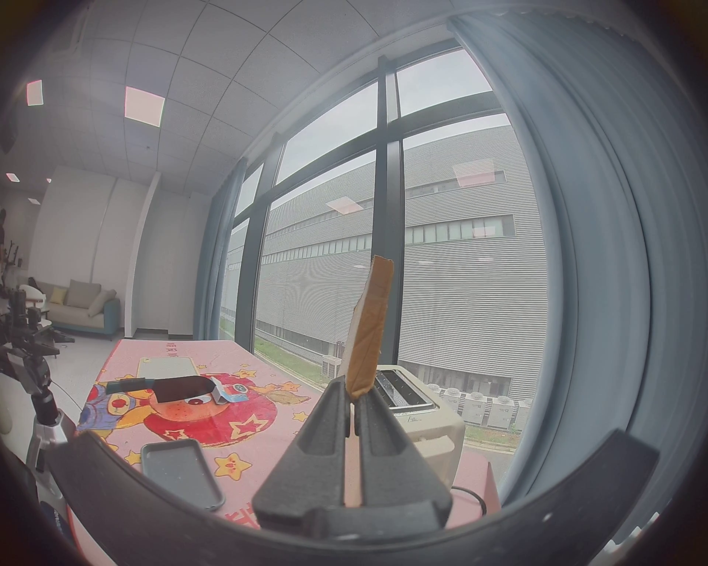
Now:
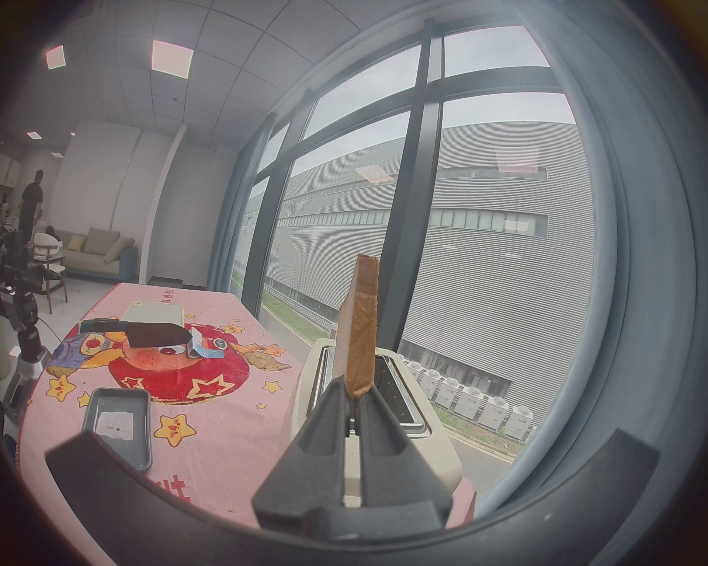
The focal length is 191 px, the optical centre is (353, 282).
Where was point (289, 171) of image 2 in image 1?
[267, 213]
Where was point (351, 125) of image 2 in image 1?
[322, 168]
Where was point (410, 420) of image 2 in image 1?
[424, 401]
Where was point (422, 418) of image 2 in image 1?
[432, 401]
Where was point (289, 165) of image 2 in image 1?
[266, 208]
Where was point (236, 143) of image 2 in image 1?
[209, 189]
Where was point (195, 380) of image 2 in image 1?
[232, 423]
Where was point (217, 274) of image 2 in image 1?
[205, 321]
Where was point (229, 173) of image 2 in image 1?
[205, 219]
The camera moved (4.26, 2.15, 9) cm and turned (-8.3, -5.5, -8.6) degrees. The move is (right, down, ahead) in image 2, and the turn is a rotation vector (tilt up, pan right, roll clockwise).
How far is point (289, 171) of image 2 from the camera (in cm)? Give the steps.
Same point in image 1: (267, 213)
Lens distortion: too large to triangulate
Estimated depth ≈ 161.7 cm
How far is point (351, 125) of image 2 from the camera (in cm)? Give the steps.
Same point in image 1: (322, 168)
Lens distortion: too large to triangulate
Estimated depth ≈ 101.4 cm
